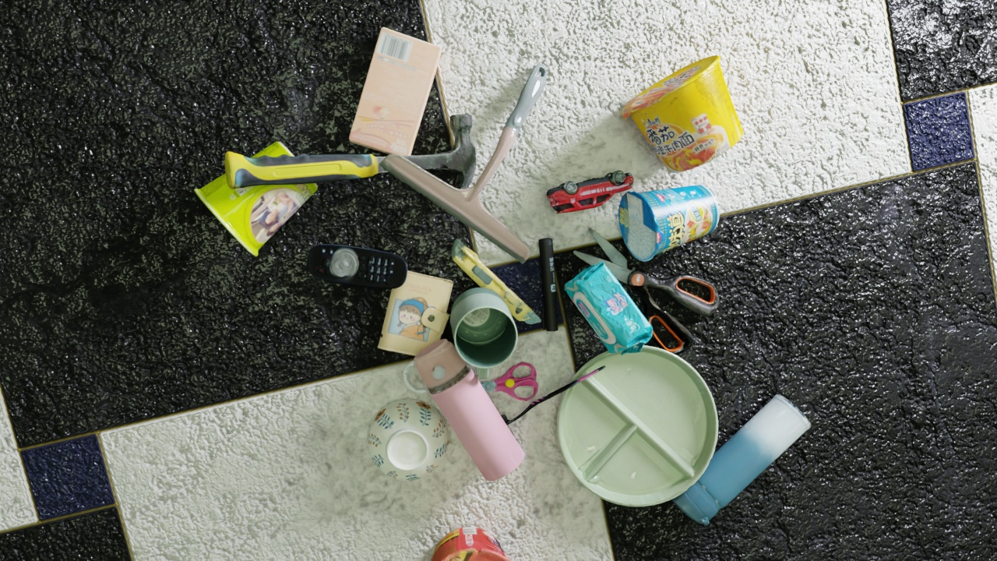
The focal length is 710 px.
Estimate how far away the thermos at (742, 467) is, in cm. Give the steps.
Opposite edges: (685, 514), (796, 407)
Physical span parallel to the image plane ≈ 22.3 cm
Span in the image = √((796 - 685)² + (514 - 407)²) = 154 px
Distance from the camera = focal length · physical span / span in the image = 710 · 22.3 / 154 = 102.8 cm
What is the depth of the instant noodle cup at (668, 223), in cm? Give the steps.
Opposite edges: (618, 220), (718, 220)
Physical span parallel to the image plane ≈ 13.8 cm
Span in the image = 718 - 618 = 100 px
Distance from the camera = focal length · physical span / span in the image = 710 · 13.8 / 100 = 98.0 cm
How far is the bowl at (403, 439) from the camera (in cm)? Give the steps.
Opposite edges: (408, 398), (408, 480)
Physical span parallel to the image plane ≈ 11.3 cm
Span in the image = 480 - 398 = 82 px
Distance from the camera = focal length · physical span / span in the image = 710 · 11.3 / 82 = 97.8 cm
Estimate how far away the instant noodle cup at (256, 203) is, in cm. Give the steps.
Opposite edges: (218, 221), (292, 154)
Physical span parallel to the image plane ≈ 12.9 cm
Span in the image = √((292 - 218)² + (221 - 154)²) = 100 px
Distance from the camera = focal length · physical span / span in the image = 710 · 12.9 / 100 = 91.6 cm
